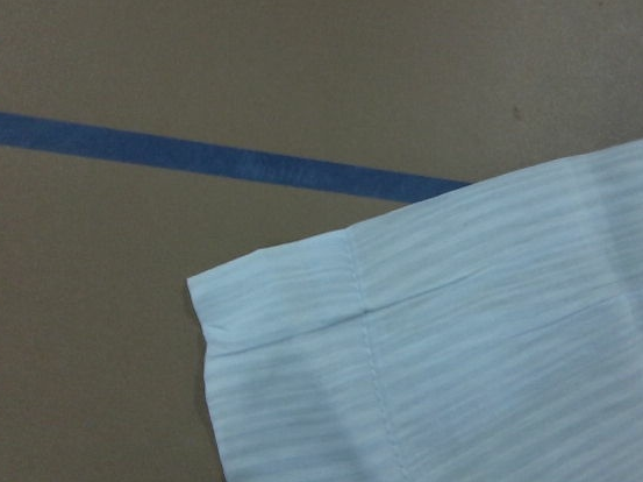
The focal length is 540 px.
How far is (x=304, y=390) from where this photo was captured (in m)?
0.15

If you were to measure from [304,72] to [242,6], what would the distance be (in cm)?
3.0

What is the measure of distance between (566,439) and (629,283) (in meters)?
0.06

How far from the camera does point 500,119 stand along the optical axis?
0.18 meters

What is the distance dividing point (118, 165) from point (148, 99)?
0.02 metres

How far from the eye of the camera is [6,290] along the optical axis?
151mm

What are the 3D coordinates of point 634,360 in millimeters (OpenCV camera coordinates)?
(98, 38, 167)

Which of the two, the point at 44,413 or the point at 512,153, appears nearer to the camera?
the point at 44,413

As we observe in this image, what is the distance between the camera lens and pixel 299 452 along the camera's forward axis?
0.15 meters

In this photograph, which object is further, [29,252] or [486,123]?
[486,123]

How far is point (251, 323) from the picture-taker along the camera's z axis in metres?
0.15

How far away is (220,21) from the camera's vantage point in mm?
176

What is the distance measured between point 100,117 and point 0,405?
8.5 cm

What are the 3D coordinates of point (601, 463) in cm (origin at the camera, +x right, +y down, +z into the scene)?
(8.4, 6.7, 15.8)

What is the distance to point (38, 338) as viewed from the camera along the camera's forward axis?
0.15 meters

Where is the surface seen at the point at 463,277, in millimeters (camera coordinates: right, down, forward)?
(44, 11, 166)

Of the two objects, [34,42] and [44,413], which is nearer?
[44,413]

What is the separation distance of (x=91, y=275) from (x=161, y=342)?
0.03 meters

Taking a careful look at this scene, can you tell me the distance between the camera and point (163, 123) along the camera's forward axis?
0.17 meters

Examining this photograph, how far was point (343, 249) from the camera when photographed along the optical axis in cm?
16.4

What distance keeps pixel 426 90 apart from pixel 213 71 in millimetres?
70
